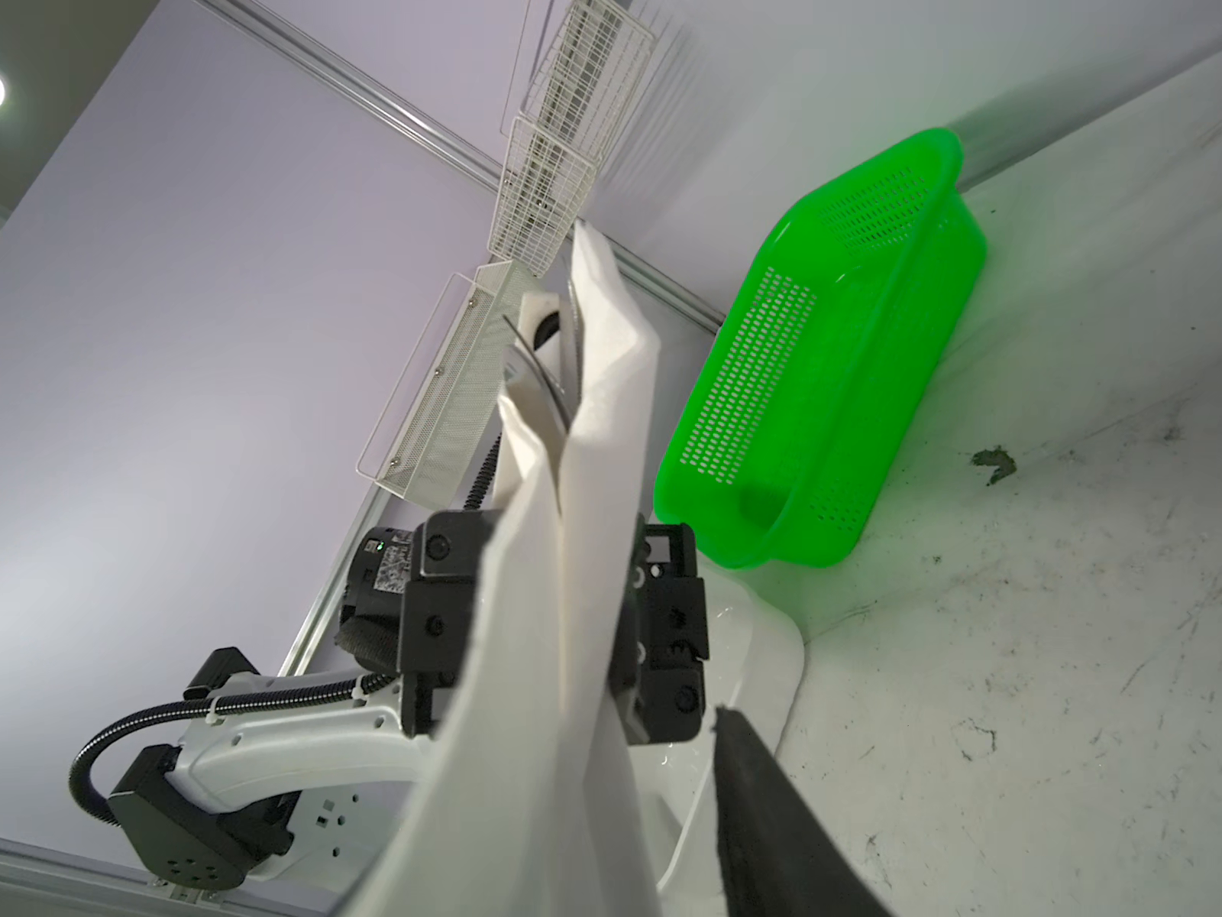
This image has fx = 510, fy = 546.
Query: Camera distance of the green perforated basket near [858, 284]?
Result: 57.5 centimetres or so.
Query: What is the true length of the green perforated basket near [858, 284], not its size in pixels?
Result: I'd guess 36.5 centimetres.
